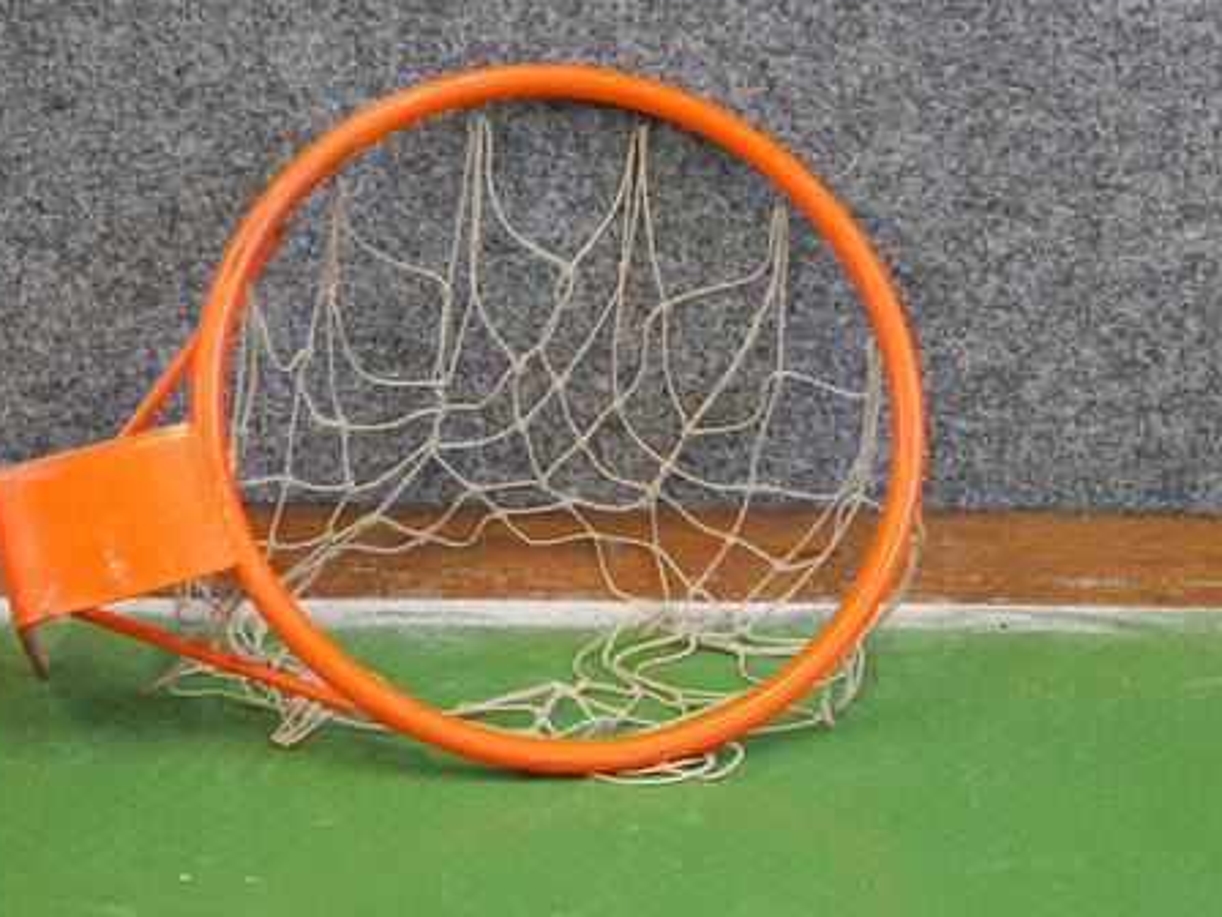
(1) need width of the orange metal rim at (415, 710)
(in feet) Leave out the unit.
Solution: 1.6
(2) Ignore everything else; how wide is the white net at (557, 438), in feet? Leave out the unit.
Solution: 1.5
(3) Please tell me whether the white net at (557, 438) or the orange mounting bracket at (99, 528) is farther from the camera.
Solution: white net
